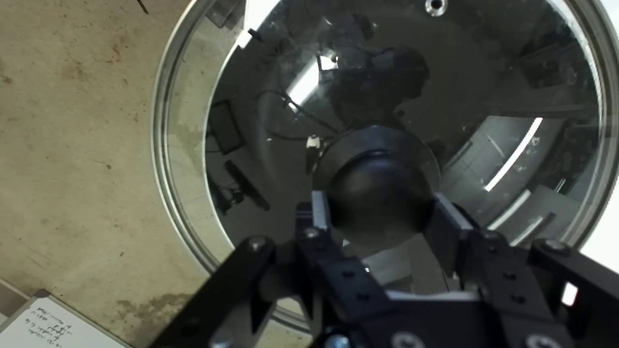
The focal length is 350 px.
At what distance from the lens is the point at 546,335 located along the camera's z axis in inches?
2.91

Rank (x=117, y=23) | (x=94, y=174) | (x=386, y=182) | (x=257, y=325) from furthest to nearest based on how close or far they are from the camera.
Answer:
1. (x=94, y=174)
2. (x=117, y=23)
3. (x=386, y=182)
4. (x=257, y=325)

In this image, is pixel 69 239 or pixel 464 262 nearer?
pixel 464 262

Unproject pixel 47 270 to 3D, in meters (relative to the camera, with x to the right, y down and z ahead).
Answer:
(-0.956, 0.350, 1.290)

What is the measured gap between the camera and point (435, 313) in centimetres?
9.1

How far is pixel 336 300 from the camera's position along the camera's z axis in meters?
0.090

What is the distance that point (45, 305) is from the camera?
4.149 ft

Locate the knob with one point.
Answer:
(379, 198)

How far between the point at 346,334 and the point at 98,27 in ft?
4.006

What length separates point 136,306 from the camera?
1323 millimetres

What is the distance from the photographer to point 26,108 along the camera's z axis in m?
1.112

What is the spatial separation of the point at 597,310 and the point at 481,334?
44mm

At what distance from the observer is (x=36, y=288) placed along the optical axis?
131.2 cm

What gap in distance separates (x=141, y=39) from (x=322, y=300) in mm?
1138

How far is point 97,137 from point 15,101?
0.878 feet

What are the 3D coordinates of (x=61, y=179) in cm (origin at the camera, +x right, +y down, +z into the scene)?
(-82.9, 1.4, 118.1)

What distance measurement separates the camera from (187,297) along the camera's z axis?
1.309 meters

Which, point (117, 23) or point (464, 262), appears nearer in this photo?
point (464, 262)
